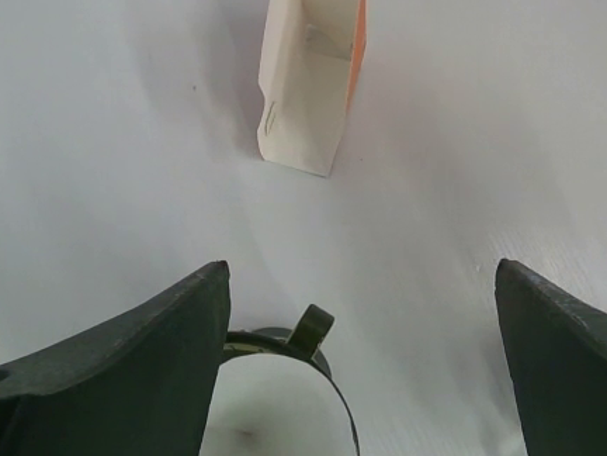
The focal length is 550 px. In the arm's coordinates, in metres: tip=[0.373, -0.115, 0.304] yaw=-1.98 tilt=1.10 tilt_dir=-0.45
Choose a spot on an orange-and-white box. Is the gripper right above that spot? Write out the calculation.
Orange-and-white box: pixel (315, 30)
Going straight down, the gripper lands at: (340, 307)
Error right in the picture: about -0.022 m
Error up in the picture: about 0.222 m
Picture right, in the arm's axes = (cos(yaw), sin(yaw)) = (cos(-1.98), sin(-1.98)) = (-0.398, -0.917)
Picture up, in the arm's axes = (-sin(yaw), cos(yaw)) = (0.917, -0.398)
Move = error right * picture right + error up * picture up = -0.022 * (-0.398, -0.917) + 0.222 * (0.917, -0.398) = (0.212, -0.068) m
New position = tip + move = (0.373, -0.115) + (0.212, -0.068) = (0.585, -0.183) m
Distance to move = sqrt(0.212^2 + (-0.068)^2) = 0.223 m
Lined up (within 0.02 m)? 0.223 >= 0.02, so no
